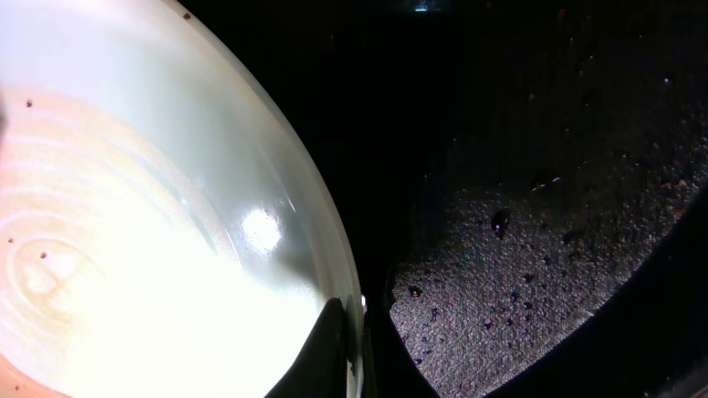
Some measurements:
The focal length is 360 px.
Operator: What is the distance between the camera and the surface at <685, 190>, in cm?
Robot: 8.4 cm
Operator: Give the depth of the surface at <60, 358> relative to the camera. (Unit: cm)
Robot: 12.3 cm
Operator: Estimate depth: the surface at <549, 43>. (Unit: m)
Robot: 0.076 m
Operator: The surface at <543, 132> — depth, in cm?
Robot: 8.3 cm
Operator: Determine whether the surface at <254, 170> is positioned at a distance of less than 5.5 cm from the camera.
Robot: no
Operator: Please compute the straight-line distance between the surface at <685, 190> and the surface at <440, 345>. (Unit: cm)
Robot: 7.2 cm
